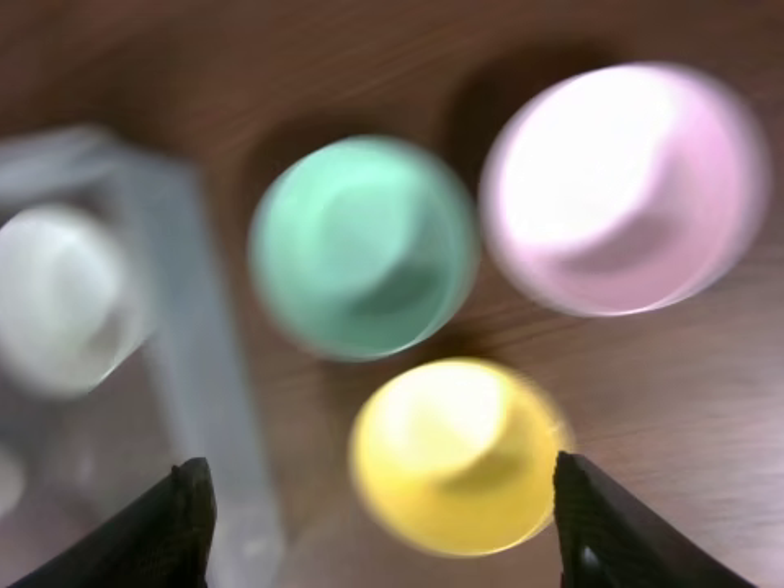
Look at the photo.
fingertips → the green cup: 254mm
fingertip-to-yellow bowl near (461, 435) distance: 265mm
